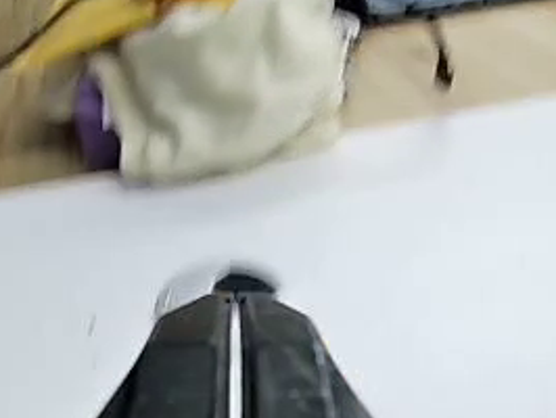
[request] Find the depth of the spot at 419,157.
[reply] ~13.7 inches
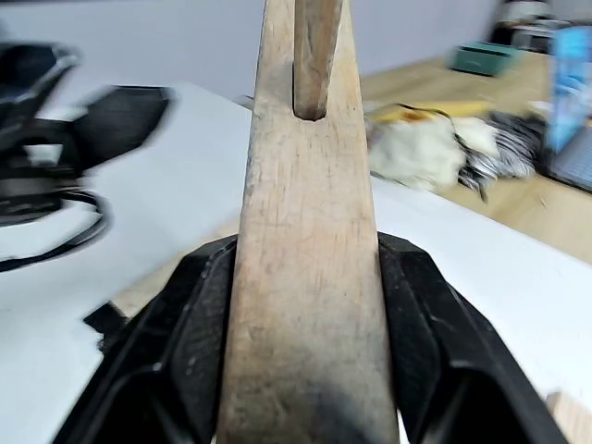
[request] Find the depth of the notched crossbar located at 310,213.
[reply] ~3.3 inches
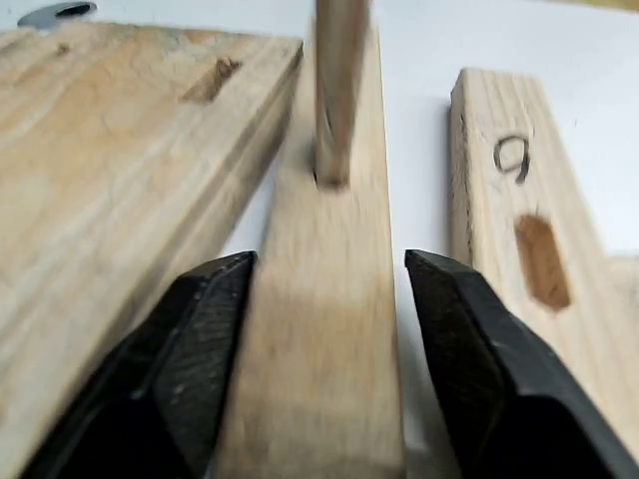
[request] Find the depth of the leg located at 333,390.
[reply] ~2.7 inches
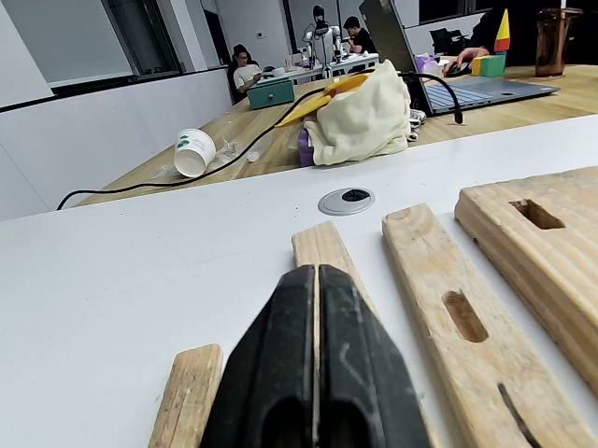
[request] Find the depth of the short crossbar located at 187,396.
[reply] ~5.5 inches
